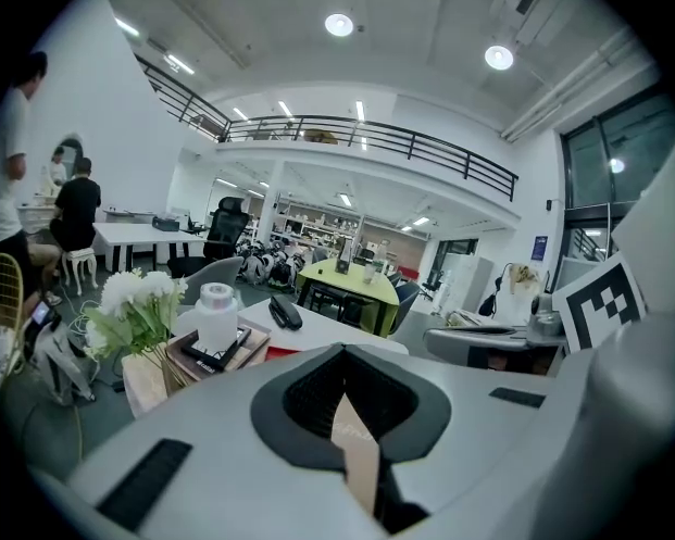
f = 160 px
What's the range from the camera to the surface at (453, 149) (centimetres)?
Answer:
252.3 cm
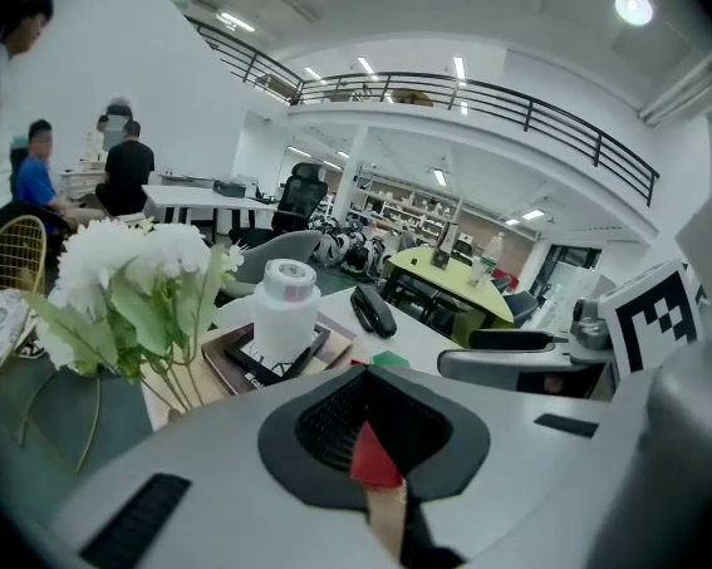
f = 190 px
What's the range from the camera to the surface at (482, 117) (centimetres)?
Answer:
183.0 cm
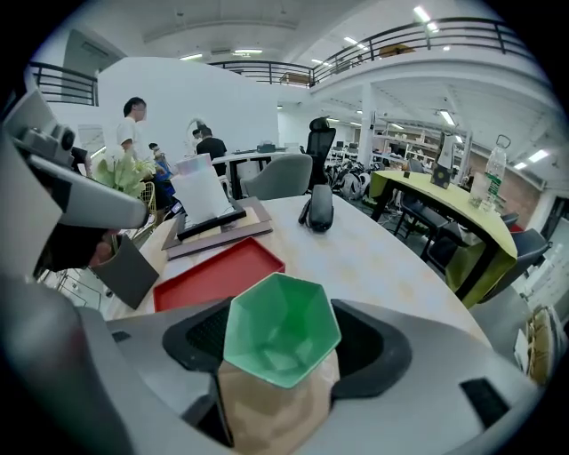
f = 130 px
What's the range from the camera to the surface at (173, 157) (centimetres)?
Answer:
178.4 cm
